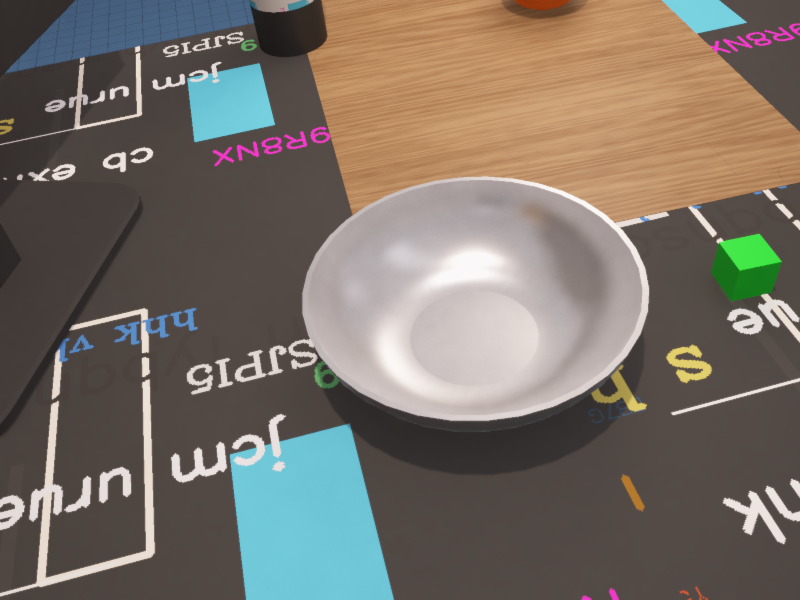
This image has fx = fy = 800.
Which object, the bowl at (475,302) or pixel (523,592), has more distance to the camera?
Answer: the bowl at (475,302)
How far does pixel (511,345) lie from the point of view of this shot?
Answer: 427 mm
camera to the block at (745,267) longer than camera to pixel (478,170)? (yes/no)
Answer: no
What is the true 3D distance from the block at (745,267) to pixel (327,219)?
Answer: 253 mm
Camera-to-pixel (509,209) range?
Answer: 466 mm
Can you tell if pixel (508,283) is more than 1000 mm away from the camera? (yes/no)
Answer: no
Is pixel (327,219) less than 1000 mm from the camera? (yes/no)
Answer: yes
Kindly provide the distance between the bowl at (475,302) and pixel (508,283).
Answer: 24 mm
